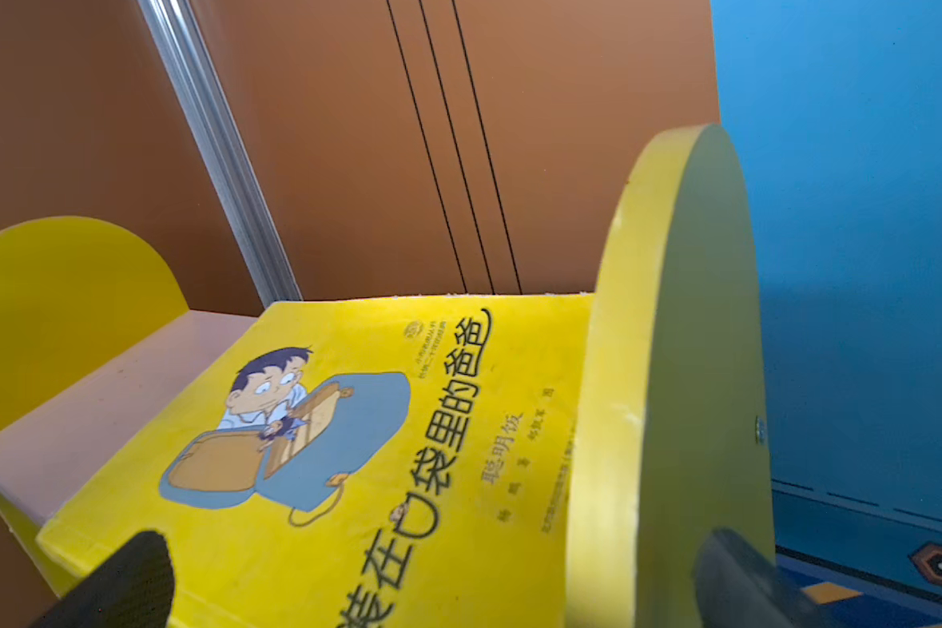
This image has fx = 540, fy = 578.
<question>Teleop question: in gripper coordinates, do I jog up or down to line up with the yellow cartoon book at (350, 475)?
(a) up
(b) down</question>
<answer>b</answer>
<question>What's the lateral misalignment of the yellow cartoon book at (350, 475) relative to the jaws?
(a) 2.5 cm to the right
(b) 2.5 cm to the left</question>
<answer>b</answer>
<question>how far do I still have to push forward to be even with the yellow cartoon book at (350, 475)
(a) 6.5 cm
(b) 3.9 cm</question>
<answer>a</answer>
